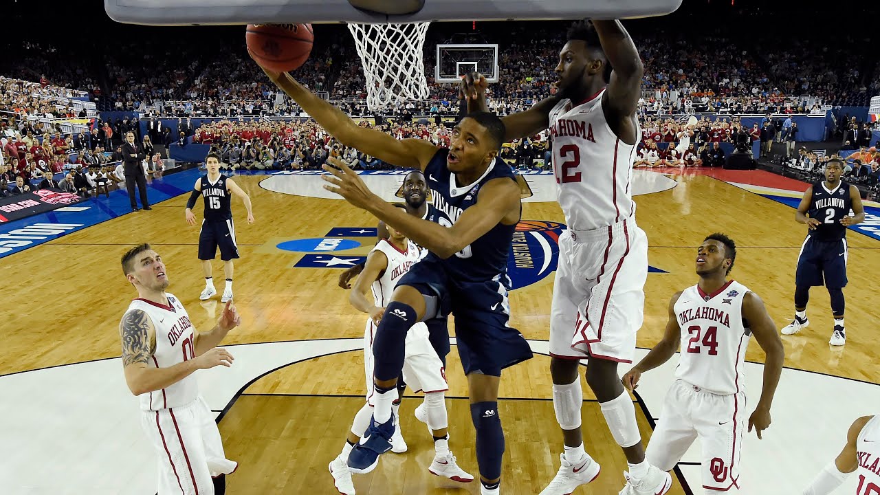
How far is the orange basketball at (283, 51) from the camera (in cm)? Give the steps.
Edge pixels: (246, 45), (313, 45)
True size ≈ 31.2 cm
Size in pixels = 313 - 246 = 67 px
Focal length ≈ 680 px
Distance = focal length * true size / size in pixels = 680 * 31.2 / 67 = 316.7 cm
